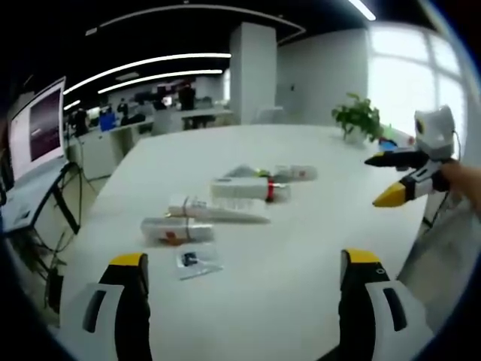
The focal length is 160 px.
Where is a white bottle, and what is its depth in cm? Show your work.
Location: (241, 210)
Edge pixels: (169, 206), (267, 211)
Size in pixels = √((267 - 169)² + (211 - 206)²) = 98 px
Real size ≈ 18.4 cm
Distance = focal length × real size / size in pixels = 160 × 18.4 / 98 = 30.0 cm
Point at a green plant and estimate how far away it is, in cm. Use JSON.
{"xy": [358, 114], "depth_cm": 74.5}
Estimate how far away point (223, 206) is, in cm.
28.6
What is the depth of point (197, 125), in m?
3.13
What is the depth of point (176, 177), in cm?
42.9
